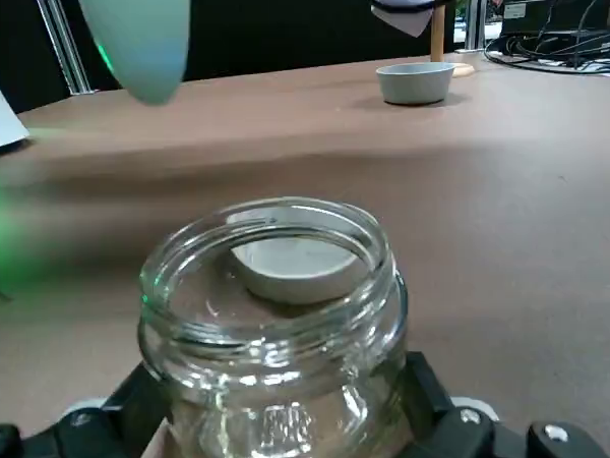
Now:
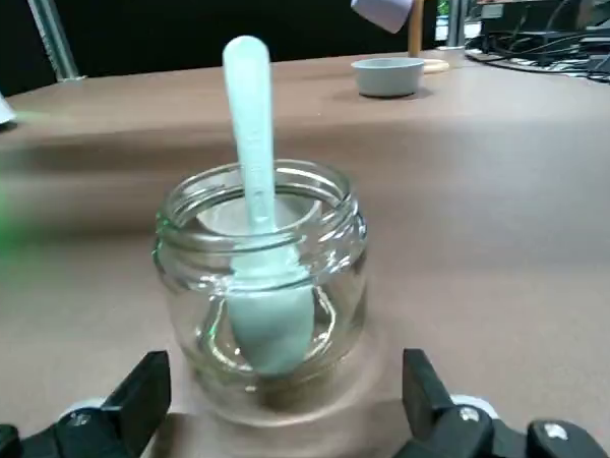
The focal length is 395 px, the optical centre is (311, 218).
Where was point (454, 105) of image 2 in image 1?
[489, 113]
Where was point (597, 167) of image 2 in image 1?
out of view
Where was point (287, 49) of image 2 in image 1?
[301, 56]
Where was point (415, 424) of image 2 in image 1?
on the gripper
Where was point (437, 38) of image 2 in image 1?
[455, 40]
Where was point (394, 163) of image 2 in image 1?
[436, 182]
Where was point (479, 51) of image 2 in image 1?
[501, 53]
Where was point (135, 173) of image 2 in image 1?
[153, 197]
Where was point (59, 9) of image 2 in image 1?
[72, 23]
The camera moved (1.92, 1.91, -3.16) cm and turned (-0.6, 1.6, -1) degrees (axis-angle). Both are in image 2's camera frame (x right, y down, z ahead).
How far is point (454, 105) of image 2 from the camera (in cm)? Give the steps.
In image 1: (489, 113)
Lens distortion: small
Without the rotation = (489, 113) rotated by (0.6, -1.6, 1) degrees = (478, 113)
Shift in x = 478 - 454 = 24 px
Pixels from centre = 478 - 311 = 167 px
Depth = (focal length * move right - pixels from centre * move ahead) / shift = (395 * 1.92 - 167 * (-3.16)) / 24 = (758.4 - (-527.72)) / 24 = 1286.12 / 24 = 53.6 cm
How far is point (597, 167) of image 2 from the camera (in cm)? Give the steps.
In image 1: out of view, so can't triangulate
Depth ≈ 32.0 cm
